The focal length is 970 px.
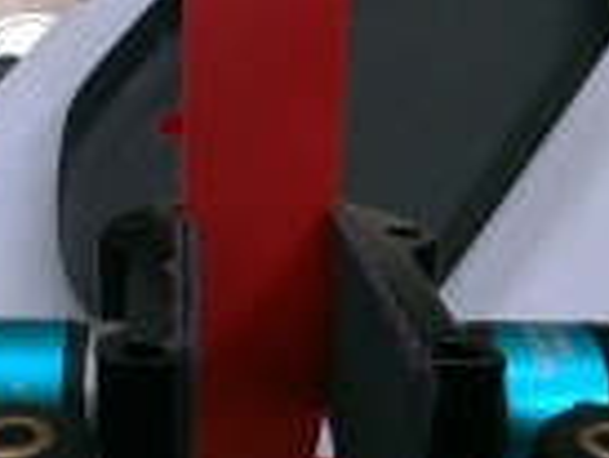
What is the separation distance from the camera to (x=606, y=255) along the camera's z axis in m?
0.405

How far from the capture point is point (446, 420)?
0.256 ft

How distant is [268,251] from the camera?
11.0 cm

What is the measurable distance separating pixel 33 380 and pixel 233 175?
33mm

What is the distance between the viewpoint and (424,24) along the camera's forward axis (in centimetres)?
43.2

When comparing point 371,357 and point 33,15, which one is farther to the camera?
point 33,15

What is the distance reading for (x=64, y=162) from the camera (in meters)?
0.362

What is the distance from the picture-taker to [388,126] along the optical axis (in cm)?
41.2

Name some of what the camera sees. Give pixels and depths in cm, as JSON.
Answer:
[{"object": "red strap", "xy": [255, 153], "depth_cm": 10.3}]

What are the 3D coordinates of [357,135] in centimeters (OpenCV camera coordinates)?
(2.0, -3.9, 40.9)

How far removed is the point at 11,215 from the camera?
37.4 centimetres

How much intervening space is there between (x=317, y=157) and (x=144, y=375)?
3.8 cm

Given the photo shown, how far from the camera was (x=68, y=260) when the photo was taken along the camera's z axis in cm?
35.8

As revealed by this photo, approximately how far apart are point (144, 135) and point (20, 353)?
0.314 metres

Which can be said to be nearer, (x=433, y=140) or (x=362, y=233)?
(x=362, y=233)

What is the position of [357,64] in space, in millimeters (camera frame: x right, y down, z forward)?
(21, -70, 420)

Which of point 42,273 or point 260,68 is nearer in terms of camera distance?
point 260,68

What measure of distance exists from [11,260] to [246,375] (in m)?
0.275
